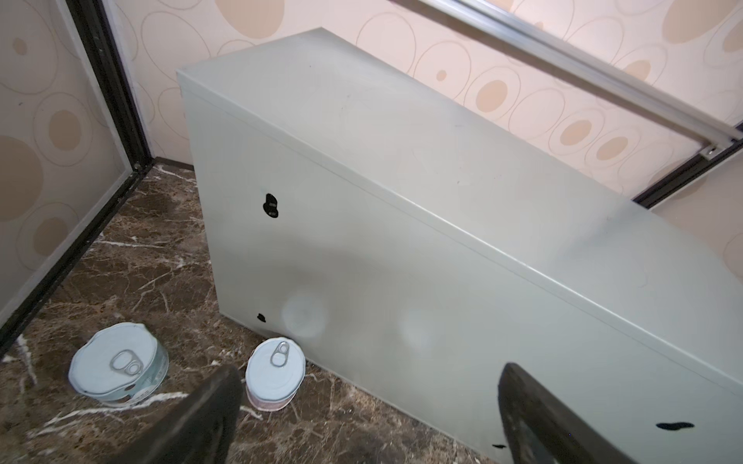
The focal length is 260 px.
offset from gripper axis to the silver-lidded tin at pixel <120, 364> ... Left: 27.8 centimetres; down: 17.0 centimetres.
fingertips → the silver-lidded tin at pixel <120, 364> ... 35.5 centimetres.
